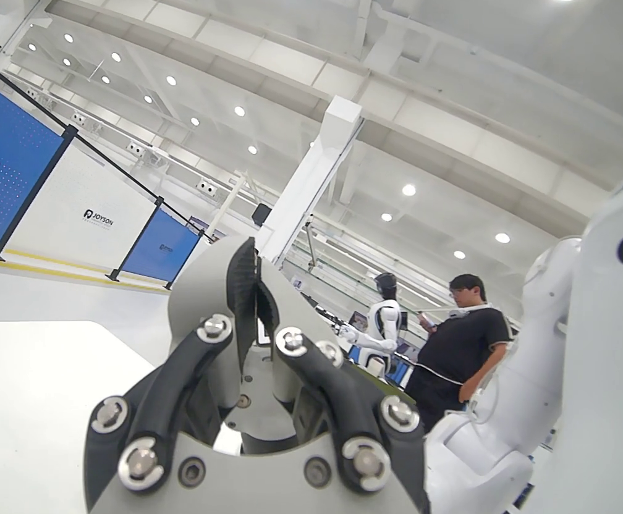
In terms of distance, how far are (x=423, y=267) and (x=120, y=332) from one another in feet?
22.463

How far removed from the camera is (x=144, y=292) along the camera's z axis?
3.554 meters

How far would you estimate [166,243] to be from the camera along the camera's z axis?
393.4 centimetres

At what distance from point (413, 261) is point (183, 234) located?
5455 mm

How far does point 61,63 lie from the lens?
644.2cm

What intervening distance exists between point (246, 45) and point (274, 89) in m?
0.928

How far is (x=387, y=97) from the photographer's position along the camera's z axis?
5128 mm

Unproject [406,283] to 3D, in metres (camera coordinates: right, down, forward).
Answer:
(2.256, 0.645, 7.423)

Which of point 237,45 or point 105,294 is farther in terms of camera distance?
point 237,45

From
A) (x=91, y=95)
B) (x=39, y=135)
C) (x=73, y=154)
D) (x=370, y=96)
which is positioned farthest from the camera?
(x=91, y=95)

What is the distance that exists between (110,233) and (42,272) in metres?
0.864

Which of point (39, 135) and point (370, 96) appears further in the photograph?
point (370, 96)

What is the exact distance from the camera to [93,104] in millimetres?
6655

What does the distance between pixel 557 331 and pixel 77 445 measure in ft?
2.011

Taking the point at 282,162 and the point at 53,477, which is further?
the point at 282,162

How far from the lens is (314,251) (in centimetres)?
737.1

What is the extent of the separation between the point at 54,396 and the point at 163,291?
432.2 centimetres

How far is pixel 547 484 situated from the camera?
223 mm

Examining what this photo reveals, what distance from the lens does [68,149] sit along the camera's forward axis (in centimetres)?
203.4

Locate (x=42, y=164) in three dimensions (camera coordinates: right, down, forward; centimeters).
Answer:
(-198.5, -69.8, 187.4)

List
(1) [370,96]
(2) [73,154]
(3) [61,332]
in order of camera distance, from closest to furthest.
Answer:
(3) [61,332], (2) [73,154], (1) [370,96]

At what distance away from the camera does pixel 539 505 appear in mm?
212

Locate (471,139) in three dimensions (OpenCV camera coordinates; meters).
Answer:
(2.515, -1.843, 5.010)
